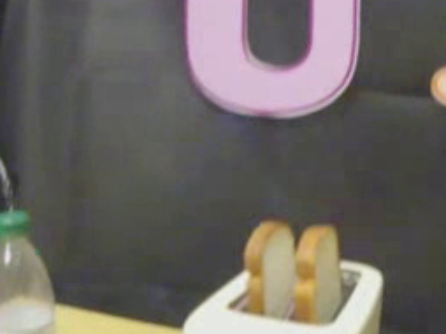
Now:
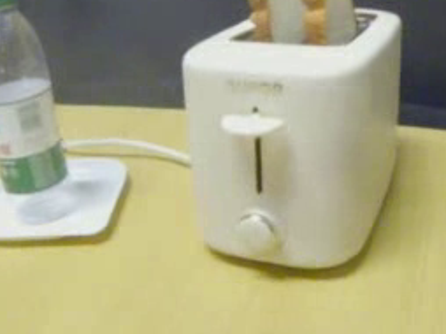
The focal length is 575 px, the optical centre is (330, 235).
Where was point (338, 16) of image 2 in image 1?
[325, 283]
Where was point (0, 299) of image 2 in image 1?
out of view
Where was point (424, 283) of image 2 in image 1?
out of view
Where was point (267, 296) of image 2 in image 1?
out of view
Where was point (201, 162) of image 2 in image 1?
out of view
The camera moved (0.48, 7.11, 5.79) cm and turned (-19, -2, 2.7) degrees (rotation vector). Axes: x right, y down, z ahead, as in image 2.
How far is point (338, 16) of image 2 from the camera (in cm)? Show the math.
Same point in image 1: (325, 283)
Lens distortion: too large to triangulate
Depth by eye ≈ 40.9 cm
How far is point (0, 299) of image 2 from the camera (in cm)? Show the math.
Same point in image 1: out of view, so can't triangulate
Depth by eye ≈ 37.9 cm
